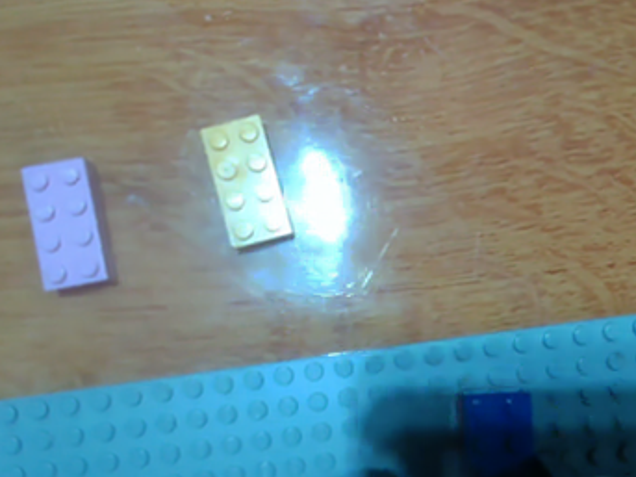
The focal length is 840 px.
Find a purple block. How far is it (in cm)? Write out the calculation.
Location: (60, 199)
Edges: (54, 161), (78, 285)
Apparent size = sqrt((78 - 54)**2 + (285 - 161)**2) = 126 px
Actual size ~ 3.2 cm
Depth = focal length * actual size / apparent size = 840 * 3.2 / 126 = 21.3 cm
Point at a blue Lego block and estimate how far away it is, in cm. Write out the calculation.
Location: (497, 412)
Edges: (494, 392), (501, 471)
Apparent size = sqrt((501 - 494)**2 + (471 - 392)**2) = 79 px
Actual size ~ 1.9 cm
Depth = focal length * actual size / apparent size = 840 * 1.9 / 79 = 20.2 cm
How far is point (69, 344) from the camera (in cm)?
22.3
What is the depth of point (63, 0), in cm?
22.6
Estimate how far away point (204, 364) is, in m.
0.223
